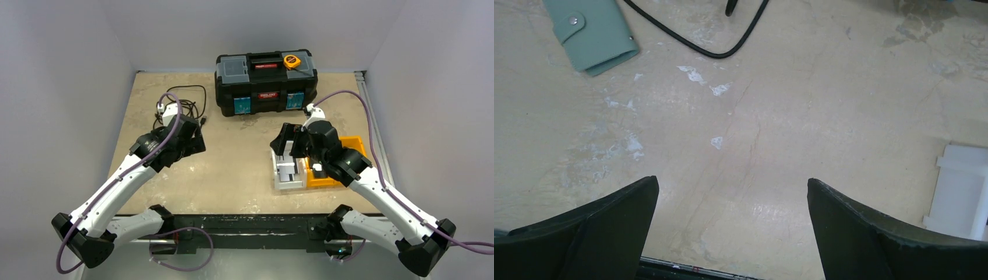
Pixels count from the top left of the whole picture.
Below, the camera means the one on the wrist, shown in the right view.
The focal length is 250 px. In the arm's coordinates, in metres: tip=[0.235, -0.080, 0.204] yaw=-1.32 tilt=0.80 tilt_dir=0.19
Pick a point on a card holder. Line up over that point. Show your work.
Card holder: at (596, 41)
Spot straight below the gripper: (727, 153)
Error right in the picture ≈ -0.161 m
Error up in the picture ≈ 0.138 m
Picture right, in the arm's axes = (cos(yaw), sin(yaw)) = (cos(-1.32), sin(-1.32)) = (0.248, -0.969)
Picture up, in the arm's axes = (-sin(yaw), cos(yaw)) = (0.969, 0.248)
Move = error right × picture right + error up × picture up = -0.161 × (0.248, -0.969) + 0.138 × (0.969, 0.248) = (0.094, 0.190) m
Goal = tip + move = (0.235, -0.080) + (0.094, 0.190) = (0.329, 0.110) m
Distance to move = √(0.094² + 0.190²) = 0.212 m
Lined up before the move (within 0.02 m)? 0.212 ≥ 0.02, so no
